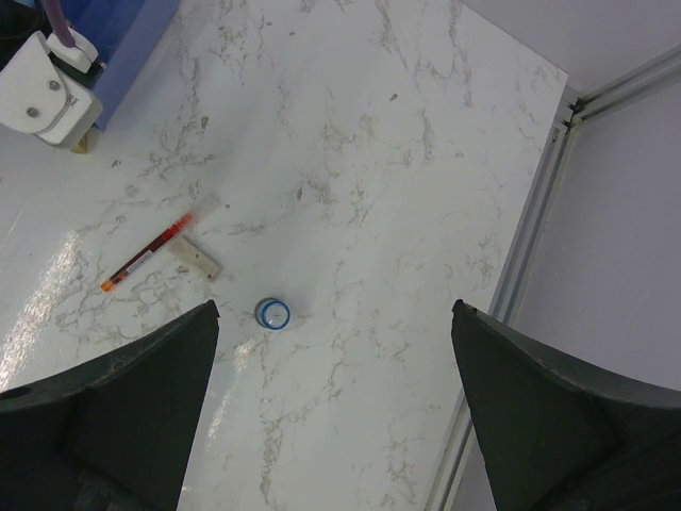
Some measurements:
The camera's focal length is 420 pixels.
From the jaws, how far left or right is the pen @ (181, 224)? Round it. 0.16 m left
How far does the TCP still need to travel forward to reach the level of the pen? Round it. 0.23 m
